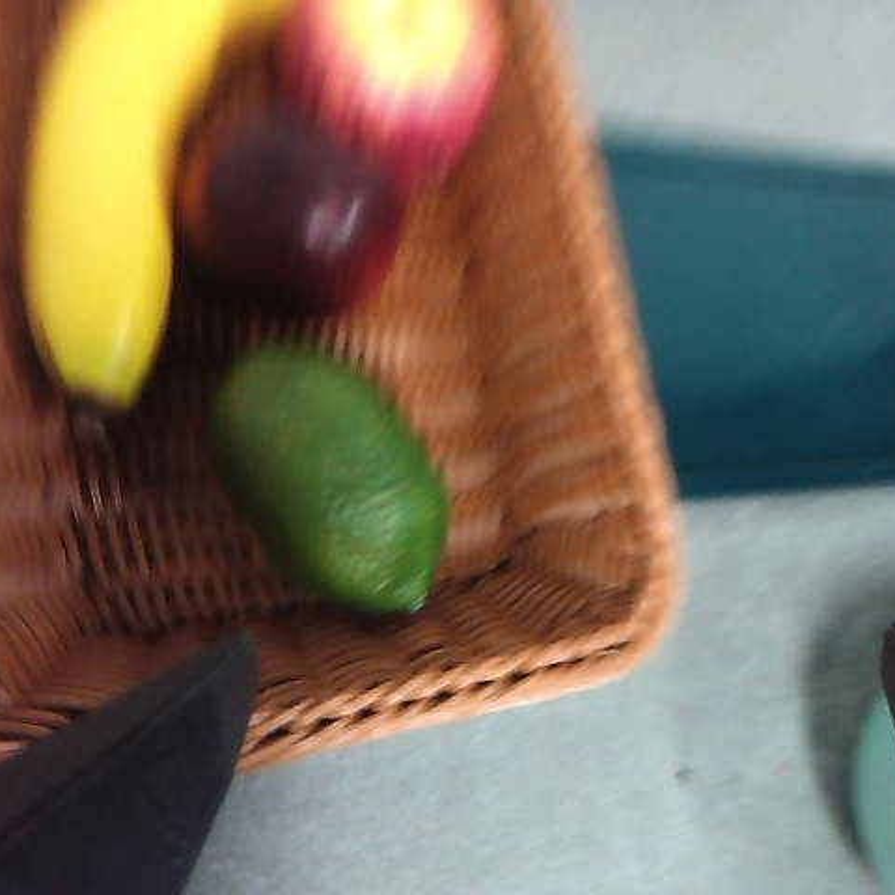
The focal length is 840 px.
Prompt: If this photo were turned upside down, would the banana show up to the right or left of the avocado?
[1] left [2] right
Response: [2]

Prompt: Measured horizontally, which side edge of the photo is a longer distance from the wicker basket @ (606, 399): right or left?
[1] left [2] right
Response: [1]

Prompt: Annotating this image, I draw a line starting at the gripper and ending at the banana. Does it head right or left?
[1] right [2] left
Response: [2]

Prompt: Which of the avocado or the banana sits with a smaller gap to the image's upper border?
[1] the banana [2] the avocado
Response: [1]

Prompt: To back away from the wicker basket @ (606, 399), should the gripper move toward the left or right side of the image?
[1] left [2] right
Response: [1]

